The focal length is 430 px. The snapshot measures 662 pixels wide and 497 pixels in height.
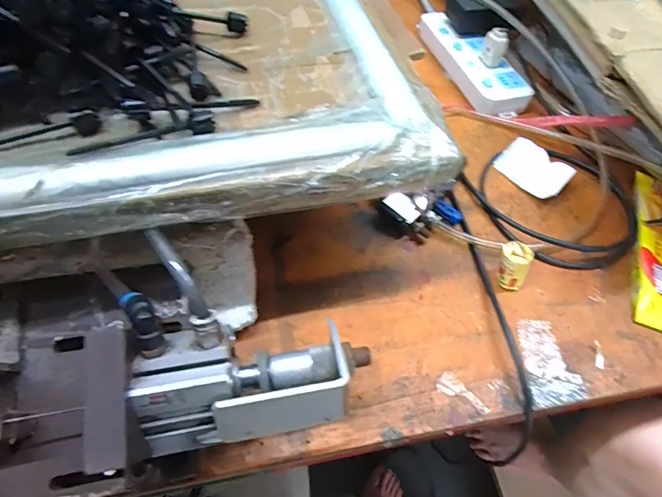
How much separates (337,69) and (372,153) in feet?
0.350

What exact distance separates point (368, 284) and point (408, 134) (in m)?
0.149

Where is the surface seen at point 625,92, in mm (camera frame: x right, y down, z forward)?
(276, -146, 383)

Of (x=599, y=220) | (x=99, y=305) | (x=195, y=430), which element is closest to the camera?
(x=195, y=430)

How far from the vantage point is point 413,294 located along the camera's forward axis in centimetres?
38.3

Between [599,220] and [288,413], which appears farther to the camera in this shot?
[599,220]

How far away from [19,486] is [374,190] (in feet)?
0.943

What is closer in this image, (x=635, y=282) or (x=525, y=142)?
(x=635, y=282)

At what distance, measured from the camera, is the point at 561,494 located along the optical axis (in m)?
0.747

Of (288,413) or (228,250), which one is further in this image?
(228,250)

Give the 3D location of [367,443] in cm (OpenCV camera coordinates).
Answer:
(2.8, 14.4, 31.5)

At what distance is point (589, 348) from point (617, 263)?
0.103 metres

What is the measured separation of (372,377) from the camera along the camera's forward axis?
1.119 ft

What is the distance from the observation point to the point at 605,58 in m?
0.402

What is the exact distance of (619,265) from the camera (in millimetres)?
405

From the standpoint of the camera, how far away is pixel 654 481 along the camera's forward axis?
1.301 feet

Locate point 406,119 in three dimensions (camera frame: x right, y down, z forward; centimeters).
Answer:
(5.3, -8.9, 29.6)

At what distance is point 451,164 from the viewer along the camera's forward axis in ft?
0.988

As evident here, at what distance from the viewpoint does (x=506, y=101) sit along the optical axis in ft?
1.702

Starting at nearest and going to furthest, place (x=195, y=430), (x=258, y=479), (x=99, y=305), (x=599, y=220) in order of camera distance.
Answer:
(x=195, y=430) < (x=99, y=305) < (x=599, y=220) < (x=258, y=479)

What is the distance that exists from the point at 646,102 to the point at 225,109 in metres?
0.357

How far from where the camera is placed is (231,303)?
34.8cm

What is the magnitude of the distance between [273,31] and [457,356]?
12.52 inches
